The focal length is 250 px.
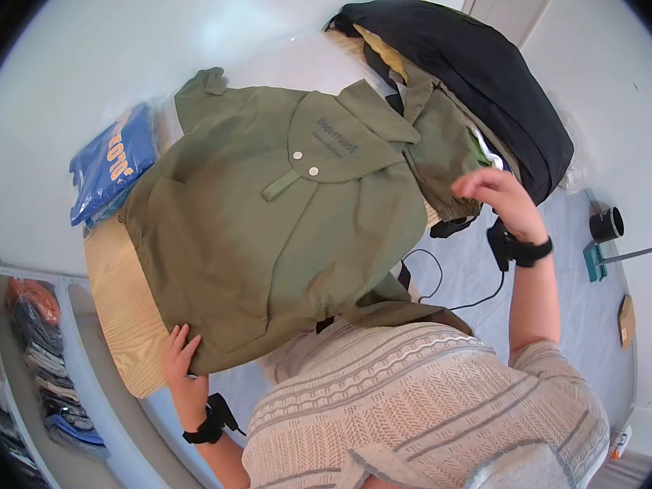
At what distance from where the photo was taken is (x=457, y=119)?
0.357 metres

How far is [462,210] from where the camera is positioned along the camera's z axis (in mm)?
354

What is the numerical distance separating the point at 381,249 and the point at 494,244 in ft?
0.574

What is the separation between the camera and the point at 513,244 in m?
0.281

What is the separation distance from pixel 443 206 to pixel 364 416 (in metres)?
0.319

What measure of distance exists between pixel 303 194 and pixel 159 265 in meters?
0.275

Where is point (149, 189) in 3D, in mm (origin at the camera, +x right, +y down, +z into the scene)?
(-334, -106, 381)

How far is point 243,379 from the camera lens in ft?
3.015

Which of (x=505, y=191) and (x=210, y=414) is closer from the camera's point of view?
(x=505, y=191)

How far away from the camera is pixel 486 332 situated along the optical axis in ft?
3.291

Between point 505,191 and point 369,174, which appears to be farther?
point 369,174

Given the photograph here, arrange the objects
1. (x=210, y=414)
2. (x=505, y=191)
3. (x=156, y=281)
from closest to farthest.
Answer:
(x=505, y=191)
(x=210, y=414)
(x=156, y=281)

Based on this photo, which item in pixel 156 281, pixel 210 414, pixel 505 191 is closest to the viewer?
pixel 505 191

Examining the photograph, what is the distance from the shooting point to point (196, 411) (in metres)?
0.270

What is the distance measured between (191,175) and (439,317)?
1.559 feet

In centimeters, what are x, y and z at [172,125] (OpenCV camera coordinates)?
(-34.0, -26.4, 43.0)

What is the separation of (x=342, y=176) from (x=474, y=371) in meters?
0.314

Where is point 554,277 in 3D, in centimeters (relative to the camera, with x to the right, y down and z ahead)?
(32.0, 4.2, 24.0)

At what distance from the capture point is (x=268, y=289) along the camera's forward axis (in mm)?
348

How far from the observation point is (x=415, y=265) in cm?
109.4

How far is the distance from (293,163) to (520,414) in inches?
16.87

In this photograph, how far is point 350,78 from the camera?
43.3 centimetres
